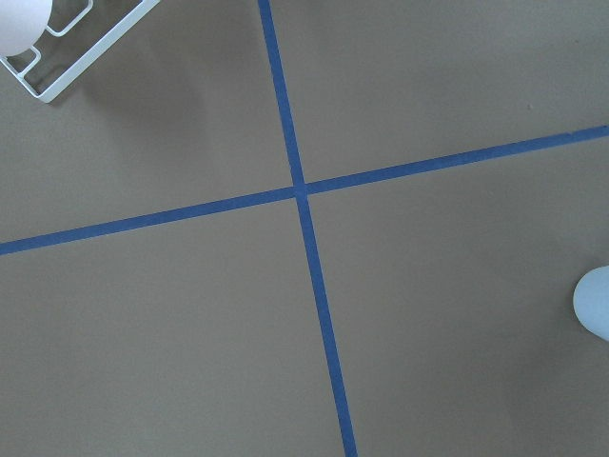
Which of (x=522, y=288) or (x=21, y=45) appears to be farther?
(x=522, y=288)

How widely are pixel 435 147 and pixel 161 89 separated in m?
0.241

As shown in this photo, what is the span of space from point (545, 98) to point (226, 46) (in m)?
0.276

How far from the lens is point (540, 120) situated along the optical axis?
1.227 feet

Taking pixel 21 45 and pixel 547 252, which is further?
pixel 547 252

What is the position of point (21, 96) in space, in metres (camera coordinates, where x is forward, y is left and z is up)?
(0.386, 0.248, 0.118)

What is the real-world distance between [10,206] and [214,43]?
0.226m

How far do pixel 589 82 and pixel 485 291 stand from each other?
199mm

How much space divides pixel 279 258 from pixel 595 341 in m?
0.272

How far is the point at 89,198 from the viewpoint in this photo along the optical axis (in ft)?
1.249

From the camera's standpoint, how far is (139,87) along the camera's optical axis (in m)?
0.384

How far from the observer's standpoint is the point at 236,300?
0.374m

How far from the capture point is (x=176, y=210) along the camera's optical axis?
0.379m

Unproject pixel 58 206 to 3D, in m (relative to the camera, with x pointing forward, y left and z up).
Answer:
(0.381, 0.213, 0.022)

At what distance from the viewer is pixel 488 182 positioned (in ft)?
1.224

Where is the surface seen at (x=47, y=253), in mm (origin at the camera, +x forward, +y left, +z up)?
(380, 222, -19)

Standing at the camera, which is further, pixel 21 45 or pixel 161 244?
pixel 161 244

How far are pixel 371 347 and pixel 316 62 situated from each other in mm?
247

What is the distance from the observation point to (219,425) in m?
0.371

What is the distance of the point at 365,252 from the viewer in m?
0.373

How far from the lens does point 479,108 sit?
1.233ft
